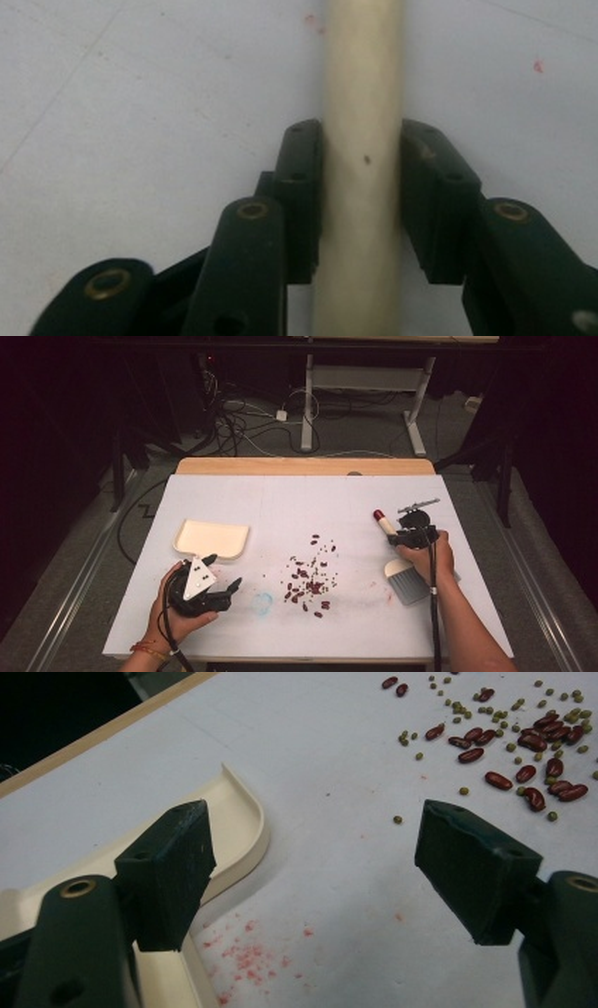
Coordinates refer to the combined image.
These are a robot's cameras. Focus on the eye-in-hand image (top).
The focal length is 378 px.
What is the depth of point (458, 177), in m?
0.075
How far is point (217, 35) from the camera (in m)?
0.124
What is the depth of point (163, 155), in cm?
11.3
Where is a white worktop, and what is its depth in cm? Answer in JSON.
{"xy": [118, 65], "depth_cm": 12.1}
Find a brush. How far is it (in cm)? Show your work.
Location: (361, 90)
Edges: (325, 141), (398, 142)
Size in the image = √((398 - 325)² + (142 - 141)²) = 73 px
Real size ≈ 1.8 cm
Distance = focal length × real size / size in the image = 378 × 1.8 / 73 = 9.3 cm
